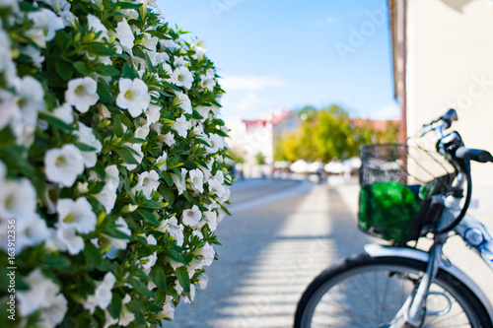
What's the basket on bicycle's width? -> Roughly 0.34 metres
please estimate depth for the basket on bicycle -> Roughly 2.15 metres
Give me the range from the camera to the bicycle fork. -> Roughly 2.09 metres
